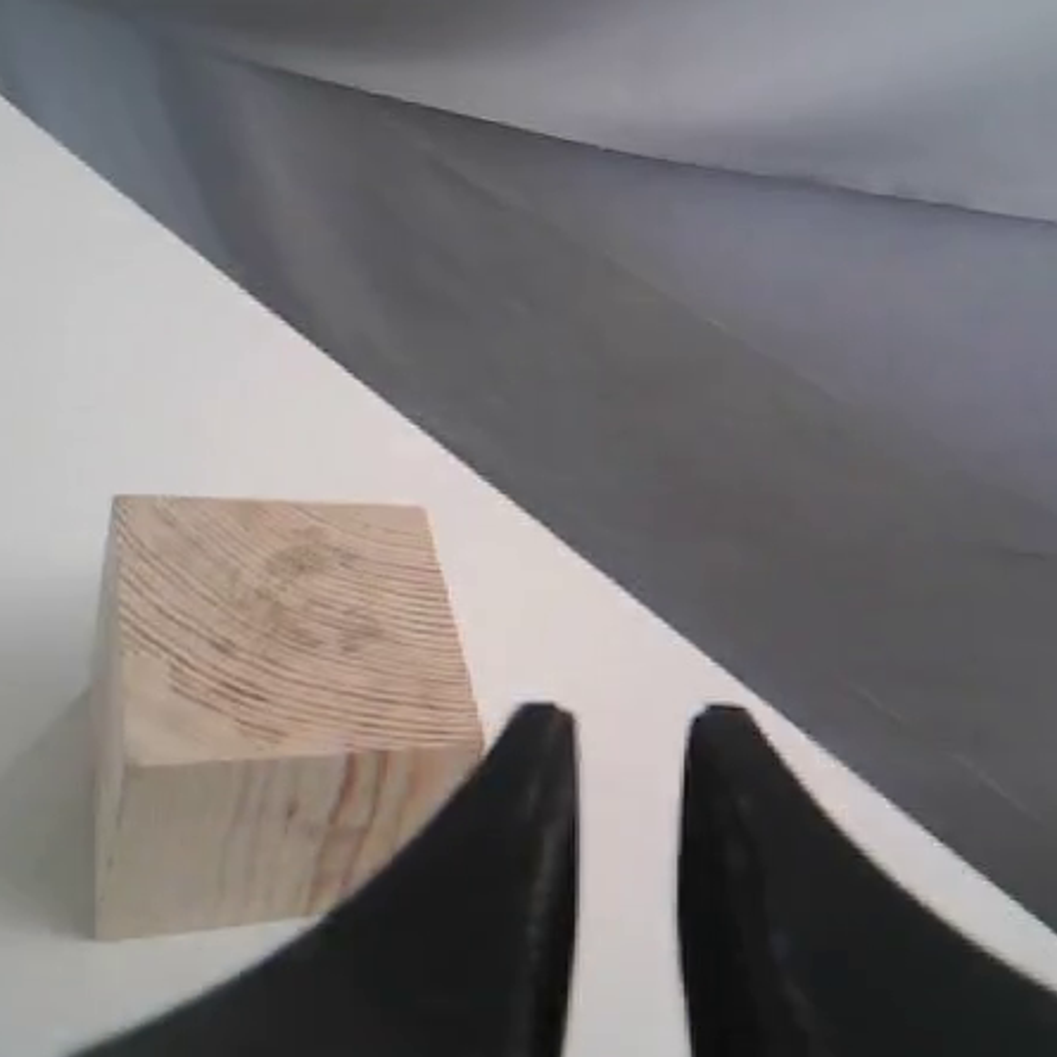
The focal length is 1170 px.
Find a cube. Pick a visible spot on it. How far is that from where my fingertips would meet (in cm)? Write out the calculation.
Where the fingertips would meet: at (632, 849), depth ~ 12.0 cm
Cube: at (283, 711), depth ~ 26.3 cm
Ahead = object depth - fingertip depth = 26.3 - 12.0 = 14.3 cm
Right of the fingertips ~ -7.6 cm
Down from the fingertips ~ 0.9 cm
Distance = sqrt(ahead**2 + right**2 + down**2) = sqrt(14.3**2 + (-7.6)**2 + 0.9**2) = 16.2 cm
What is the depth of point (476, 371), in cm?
106.1
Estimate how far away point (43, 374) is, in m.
0.414
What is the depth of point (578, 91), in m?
0.875
